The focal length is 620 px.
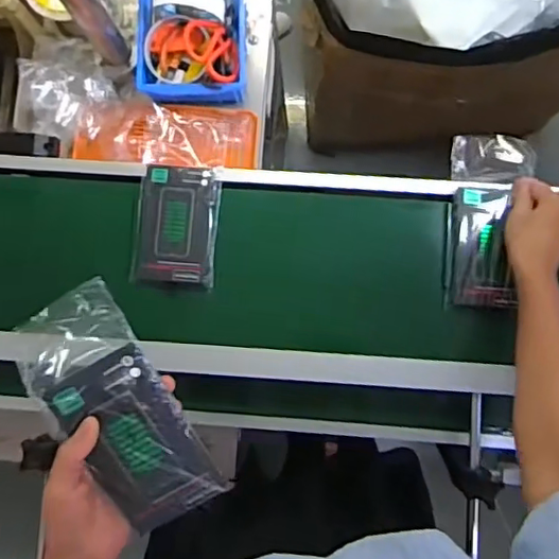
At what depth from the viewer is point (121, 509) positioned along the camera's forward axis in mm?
472

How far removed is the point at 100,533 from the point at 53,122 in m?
0.545

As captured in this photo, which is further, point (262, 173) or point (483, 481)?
point (262, 173)

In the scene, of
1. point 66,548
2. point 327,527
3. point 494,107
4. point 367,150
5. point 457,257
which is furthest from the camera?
point 367,150

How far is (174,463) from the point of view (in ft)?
1.521

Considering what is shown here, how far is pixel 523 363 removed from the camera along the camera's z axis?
575 mm

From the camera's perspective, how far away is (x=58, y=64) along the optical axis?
2.615 ft

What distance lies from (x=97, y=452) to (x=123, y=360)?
7.5 cm

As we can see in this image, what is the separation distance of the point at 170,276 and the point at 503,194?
1.254 feet

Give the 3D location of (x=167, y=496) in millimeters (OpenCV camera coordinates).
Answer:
(-85, 164, 469)

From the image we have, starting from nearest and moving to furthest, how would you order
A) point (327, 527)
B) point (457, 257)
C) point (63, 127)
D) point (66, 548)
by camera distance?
1. point (66, 548)
2. point (327, 527)
3. point (457, 257)
4. point (63, 127)

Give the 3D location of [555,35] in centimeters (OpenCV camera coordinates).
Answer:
(39.7, -35.1, 89.1)

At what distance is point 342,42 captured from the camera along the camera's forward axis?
3.127 feet

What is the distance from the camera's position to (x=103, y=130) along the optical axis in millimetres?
802

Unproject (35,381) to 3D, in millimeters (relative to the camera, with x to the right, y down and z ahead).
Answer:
(-179, 75, 457)

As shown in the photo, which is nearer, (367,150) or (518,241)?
(518,241)

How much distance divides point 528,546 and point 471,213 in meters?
0.365

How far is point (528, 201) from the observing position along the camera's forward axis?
2.174 ft

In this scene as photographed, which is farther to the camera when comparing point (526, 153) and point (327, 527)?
point (526, 153)

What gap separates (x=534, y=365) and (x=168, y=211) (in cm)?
41.6

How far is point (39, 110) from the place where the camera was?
0.799m

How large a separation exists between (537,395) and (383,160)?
945 mm

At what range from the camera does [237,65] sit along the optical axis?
2.563ft
